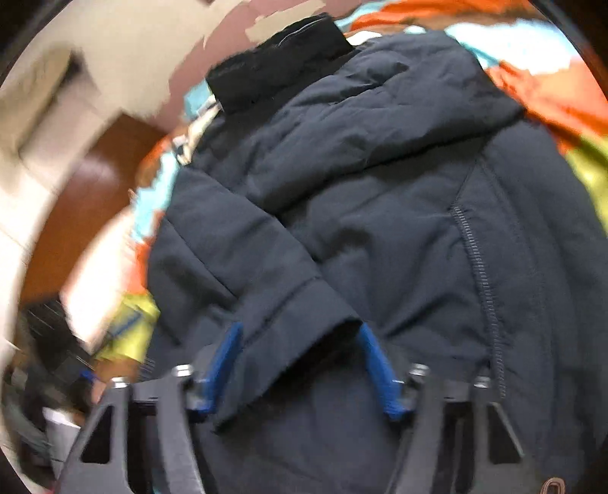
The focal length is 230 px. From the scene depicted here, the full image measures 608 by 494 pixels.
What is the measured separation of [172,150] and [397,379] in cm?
76.4

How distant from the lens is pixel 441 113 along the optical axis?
13.0cm

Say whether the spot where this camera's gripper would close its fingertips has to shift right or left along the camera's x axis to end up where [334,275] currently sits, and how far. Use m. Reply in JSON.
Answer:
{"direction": "right", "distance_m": 0.021}

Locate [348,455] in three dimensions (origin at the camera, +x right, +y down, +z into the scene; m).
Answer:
(0.022, 0.087, 0.078)

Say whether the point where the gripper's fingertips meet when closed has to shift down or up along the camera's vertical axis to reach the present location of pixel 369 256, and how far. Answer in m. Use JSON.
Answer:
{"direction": "up", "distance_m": 0.041}

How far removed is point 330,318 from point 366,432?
0.060 m

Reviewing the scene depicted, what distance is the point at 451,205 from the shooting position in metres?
0.134

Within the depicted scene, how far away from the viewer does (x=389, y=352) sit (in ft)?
0.290

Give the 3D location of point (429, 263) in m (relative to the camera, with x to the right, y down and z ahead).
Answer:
(0.072, 0.000, 0.115)

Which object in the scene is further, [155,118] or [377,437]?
[155,118]

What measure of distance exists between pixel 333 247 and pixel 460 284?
0.292 feet

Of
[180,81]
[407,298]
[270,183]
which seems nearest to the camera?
[407,298]

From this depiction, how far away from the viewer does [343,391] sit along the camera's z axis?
4.02 inches

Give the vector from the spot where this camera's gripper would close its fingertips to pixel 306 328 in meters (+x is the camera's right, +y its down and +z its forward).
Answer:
(0.002, -0.003, -0.012)

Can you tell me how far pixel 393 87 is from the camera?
0.166 meters

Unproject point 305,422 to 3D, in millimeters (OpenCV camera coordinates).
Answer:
(3, 83, 101)

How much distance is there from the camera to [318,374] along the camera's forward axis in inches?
4.70

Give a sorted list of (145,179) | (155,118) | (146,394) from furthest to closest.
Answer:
(155,118) > (145,179) > (146,394)

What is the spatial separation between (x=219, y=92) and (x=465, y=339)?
481mm

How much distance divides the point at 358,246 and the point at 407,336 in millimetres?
67

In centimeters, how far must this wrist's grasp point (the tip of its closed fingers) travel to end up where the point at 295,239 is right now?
7.3

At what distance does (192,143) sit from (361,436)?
2.010 feet

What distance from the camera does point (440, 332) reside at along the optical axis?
95mm

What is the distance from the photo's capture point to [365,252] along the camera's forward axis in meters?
0.144

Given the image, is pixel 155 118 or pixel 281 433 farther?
pixel 155 118

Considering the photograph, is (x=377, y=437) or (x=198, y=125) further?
(x=198, y=125)

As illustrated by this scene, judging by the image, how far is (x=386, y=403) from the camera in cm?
6.9
